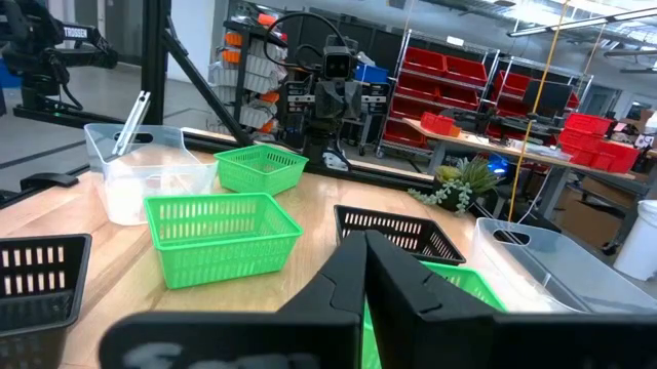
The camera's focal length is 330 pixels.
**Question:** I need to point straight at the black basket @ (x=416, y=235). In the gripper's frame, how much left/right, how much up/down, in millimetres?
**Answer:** right by 115 mm and down by 183 mm

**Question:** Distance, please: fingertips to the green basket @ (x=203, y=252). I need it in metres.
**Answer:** 0.245 m

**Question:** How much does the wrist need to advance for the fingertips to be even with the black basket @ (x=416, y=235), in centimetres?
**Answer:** 33.5 cm

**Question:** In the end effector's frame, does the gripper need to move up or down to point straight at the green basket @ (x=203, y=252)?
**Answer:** down

